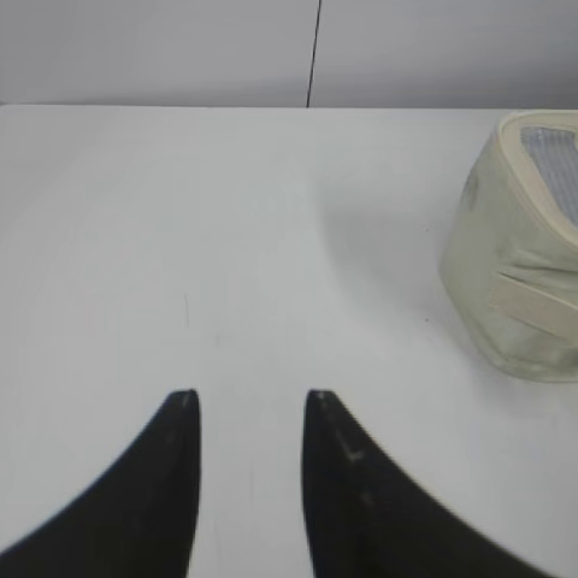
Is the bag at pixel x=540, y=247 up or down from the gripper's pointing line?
down
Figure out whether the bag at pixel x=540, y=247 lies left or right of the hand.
right
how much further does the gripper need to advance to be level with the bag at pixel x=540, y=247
approx. 25.3 cm
